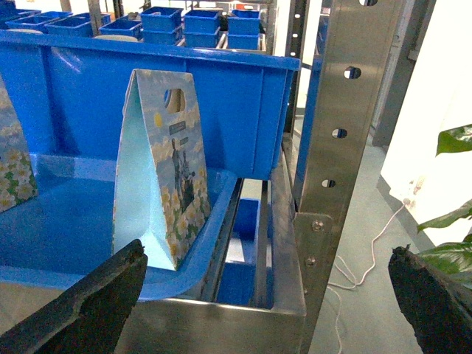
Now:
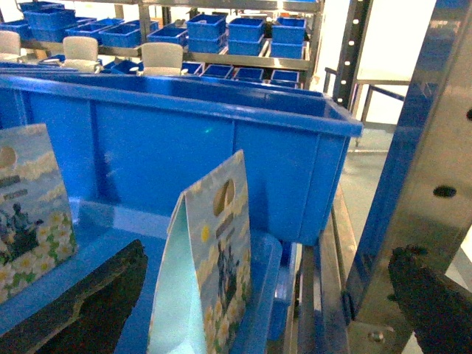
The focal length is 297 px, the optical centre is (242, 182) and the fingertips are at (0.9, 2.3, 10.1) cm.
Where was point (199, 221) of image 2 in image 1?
[152, 106]
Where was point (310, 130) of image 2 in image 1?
[255, 65]
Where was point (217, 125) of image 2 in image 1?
[171, 68]
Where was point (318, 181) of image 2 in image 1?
[266, 115]
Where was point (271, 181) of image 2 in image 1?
[223, 118]
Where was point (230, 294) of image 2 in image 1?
[188, 199]
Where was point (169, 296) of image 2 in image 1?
[130, 181]
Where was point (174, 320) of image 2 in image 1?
[137, 209]
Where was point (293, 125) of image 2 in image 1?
[240, 61]
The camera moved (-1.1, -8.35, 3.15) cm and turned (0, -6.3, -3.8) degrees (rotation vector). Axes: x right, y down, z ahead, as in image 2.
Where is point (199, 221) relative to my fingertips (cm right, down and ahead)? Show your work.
In image 1: (152, 106)
Lens distortion: small
Without the rotation = (152, 106) rotated by (0, 6.3, 3.8) degrees = (192, 103)
Disparity in y = 103 - 221 = -118 px
Pixels from centre = 103 - 182 = -79 px
Depth = (focal length × move down - pixels from centre × move ahead) / disparity = (297 × (-8.35) - (-79) × 3.15) / (-118) = (-2479.95 - (-248.85)) / (-118) = -2231.1 / (-118) = 18.9 cm
Right of the camera = (x - centre x) × depth / focal length = (199 - 242) × 18.9 / 297 = -2.7 cm
Down from the camera = (y - centre y) × depth / focal length = (221 - 182) × 18.9 / 297 = 2.5 cm
Offset = (right, down, depth) - fingertips = (-2.7, 2.5, 18.9) - (0.9, 2.3, 10.1) = (-3.6, 0.2, 8.8) cm
If I closed now, would that point be between the fingertips? no
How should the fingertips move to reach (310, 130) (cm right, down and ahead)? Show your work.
In image 1: (255, 65)
Lens distortion: small
Without the rotation = (255, 65) rotated by (0, 6.3, 3.8) degrees = (296, 66)
Disparity in y = 66 - 130 = -64 px
Pixels from centre = 66 - 182 = -116 px
Depth = (focal length × move down - pixels from centre × move ahead) / disparity = (297 × (-8.35) - (-116) × 3.15) / (-64) = (-2479.95 - (-365.4)) / (-64) = -2114.55 / (-64) = 33.0 cm
Right of the camera ≈ 7.7 cm
Down from the camera ≈ -5.9 cm
Offset = (right, down, depth) - fingertips = (7.7, -5.9, 33.0) - (0.9, 2.3, 10.1) = (6.8, -8.2, 22.9) cm
If I closed now, would that point be between the fingertips? no
